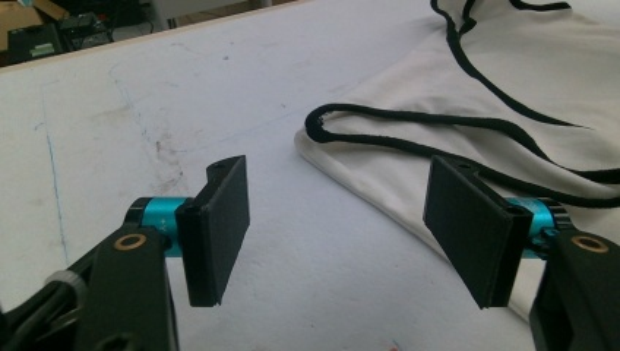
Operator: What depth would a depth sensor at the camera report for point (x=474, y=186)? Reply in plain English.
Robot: I'd say 0.084 m.
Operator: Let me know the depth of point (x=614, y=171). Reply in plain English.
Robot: Depth: 0.160 m.
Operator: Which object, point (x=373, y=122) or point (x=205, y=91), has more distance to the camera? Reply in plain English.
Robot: Point (x=205, y=91) is more distant.
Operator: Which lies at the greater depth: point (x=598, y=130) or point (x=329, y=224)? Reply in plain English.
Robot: Point (x=598, y=130) is the more distant one.
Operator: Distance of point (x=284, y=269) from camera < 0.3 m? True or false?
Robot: True
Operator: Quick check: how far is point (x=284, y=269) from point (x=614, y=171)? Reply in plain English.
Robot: Straight line: 0.172 m.
